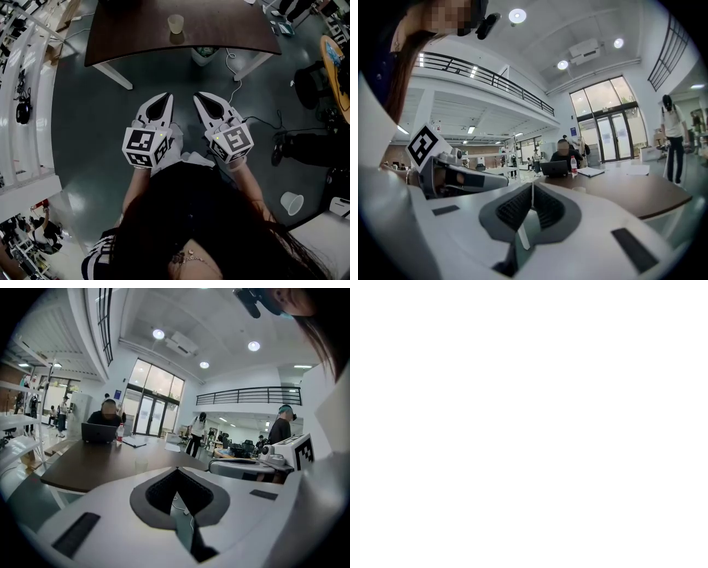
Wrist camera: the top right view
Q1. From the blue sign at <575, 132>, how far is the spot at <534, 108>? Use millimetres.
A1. Approximately 2518mm.

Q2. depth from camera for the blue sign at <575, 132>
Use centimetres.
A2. Roughly 398.6cm from the viewpoint.

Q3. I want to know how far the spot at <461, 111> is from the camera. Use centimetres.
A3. The depth is 202.3cm.

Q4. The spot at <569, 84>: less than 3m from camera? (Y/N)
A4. N

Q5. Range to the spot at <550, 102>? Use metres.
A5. 4.889m from the camera.

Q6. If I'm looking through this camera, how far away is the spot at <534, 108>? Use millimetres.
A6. The depth is 2850mm.

